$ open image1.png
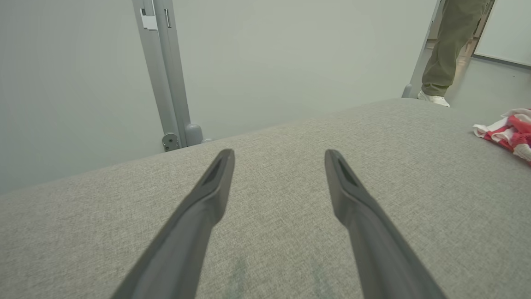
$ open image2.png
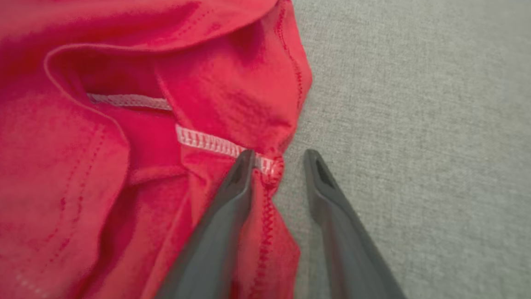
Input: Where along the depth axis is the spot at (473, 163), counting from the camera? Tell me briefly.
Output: Approximately 90 mm.
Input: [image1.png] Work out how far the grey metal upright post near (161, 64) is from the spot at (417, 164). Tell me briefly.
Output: Just about 492 mm.
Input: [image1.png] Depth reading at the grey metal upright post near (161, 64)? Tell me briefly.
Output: About 475 mm from the camera.
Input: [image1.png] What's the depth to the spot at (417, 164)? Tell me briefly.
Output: 242 mm, roughly.
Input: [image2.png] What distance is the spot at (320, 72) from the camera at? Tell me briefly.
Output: 115 mm or so.
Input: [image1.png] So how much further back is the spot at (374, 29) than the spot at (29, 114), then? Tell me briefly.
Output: By about 321 mm.
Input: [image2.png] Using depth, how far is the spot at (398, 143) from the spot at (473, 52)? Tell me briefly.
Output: About 82 mm.
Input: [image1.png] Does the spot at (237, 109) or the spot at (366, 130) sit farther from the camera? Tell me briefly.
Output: The spot at (237, 109) is further.
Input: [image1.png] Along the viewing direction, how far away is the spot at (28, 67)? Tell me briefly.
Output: I'd estimate 369 mm.
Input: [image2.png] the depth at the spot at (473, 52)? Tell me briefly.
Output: 118 mm, roughly.
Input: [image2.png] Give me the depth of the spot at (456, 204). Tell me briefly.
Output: It's about 85 mm away.
